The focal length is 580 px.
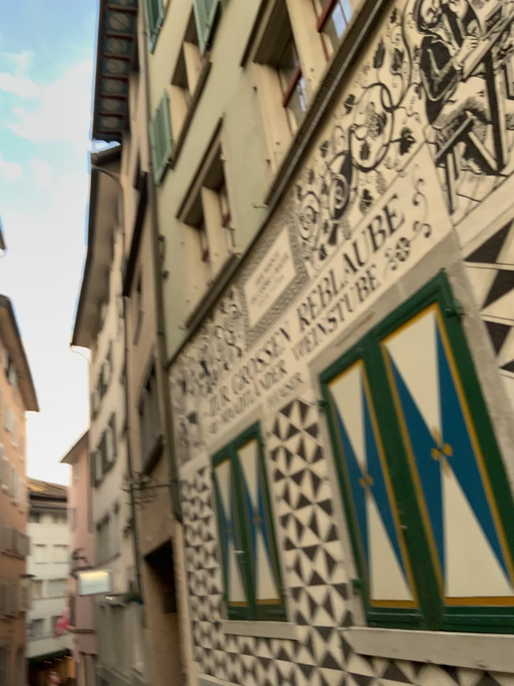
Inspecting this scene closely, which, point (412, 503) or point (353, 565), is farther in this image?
point (353, 565)

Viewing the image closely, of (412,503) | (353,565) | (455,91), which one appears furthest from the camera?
(353,565)

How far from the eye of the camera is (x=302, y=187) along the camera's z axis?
4.27 meters

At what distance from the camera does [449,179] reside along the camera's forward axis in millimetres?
2705

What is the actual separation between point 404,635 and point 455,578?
59cm

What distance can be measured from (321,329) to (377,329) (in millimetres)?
711

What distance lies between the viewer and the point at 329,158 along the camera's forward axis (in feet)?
12.6

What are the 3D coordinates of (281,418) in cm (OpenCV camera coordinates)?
(18, 61, 458)

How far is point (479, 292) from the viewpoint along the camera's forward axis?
255 centimetres

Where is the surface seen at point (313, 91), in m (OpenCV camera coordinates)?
(0.39, -1.76, 4.07)

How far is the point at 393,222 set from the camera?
10.4 feet

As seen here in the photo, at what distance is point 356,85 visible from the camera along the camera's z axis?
11.4 ft

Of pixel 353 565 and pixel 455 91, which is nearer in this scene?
pixel 455 91

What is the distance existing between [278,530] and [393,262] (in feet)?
7.99

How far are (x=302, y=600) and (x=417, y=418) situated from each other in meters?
2.02

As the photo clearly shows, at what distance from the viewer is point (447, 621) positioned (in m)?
2.75

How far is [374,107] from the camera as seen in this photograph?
3.29 meters

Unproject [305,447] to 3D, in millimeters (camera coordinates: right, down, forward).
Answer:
(343, 773, 4207)

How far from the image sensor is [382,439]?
3.24 metres

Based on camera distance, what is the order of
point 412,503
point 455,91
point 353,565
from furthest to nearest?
1. point 353,565
2. point 412,503
3. point 455,91

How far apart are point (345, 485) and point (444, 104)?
7.38ft

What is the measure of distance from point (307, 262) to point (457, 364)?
5.74 feet
